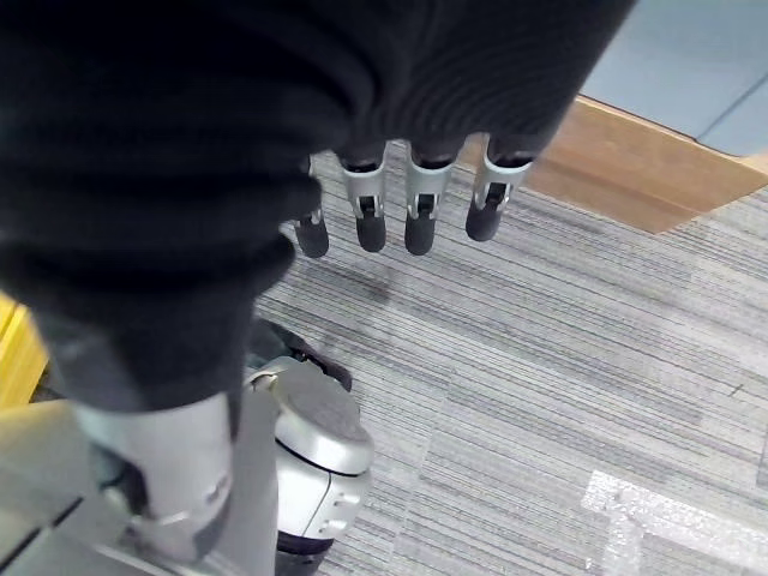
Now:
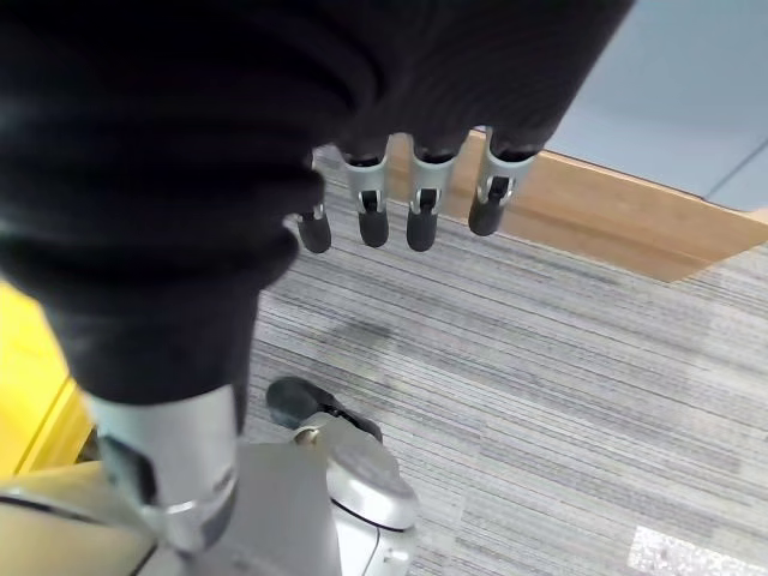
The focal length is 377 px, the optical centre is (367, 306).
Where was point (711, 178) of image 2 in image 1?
[704, 116]
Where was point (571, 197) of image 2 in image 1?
[559, 136]
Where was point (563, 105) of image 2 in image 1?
on the gripper
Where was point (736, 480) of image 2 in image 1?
[695, 432]
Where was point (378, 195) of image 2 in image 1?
on the gripper
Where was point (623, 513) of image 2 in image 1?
[581, 457]
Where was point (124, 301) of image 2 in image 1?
on the gripper
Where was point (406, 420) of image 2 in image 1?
[376, 366]
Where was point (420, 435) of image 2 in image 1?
[390, 380]
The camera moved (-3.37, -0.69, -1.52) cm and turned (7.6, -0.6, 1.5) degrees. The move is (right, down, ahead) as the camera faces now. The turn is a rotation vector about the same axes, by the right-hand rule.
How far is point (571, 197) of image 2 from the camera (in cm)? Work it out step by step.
In image 1: (559, 136)
Lens distortion: small
With the camera's turn undone = (559, 136) rotated by (-7.6, 0.6, -1.5) degrees = (551, 188)
Parallax in x = 551 - 571 = -20 px
Pixels from centre = 551 - 367 = 184 px
Depth = (focal length * move right - pixels from centre * move ahead) / parallax = (377 * (-3.37) - 184 * (-1.52)) / (-20) = (-1270.49 - (-279.68)) / (-20) = -990.81 / (-20) = 49.5 cm
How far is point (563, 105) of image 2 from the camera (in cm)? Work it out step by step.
In image 1: it moves with the camera, so can't triangulate
Depth: about 8.3 cm
